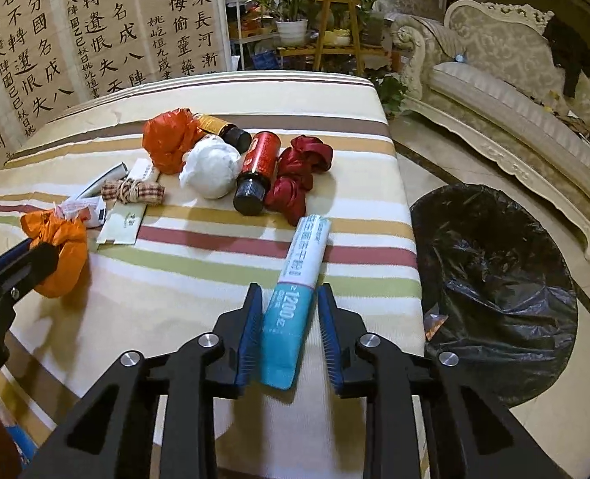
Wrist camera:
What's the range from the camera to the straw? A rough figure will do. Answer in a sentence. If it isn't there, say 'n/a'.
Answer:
n/a
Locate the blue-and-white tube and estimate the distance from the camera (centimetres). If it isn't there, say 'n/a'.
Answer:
[303, 259], 13 cm
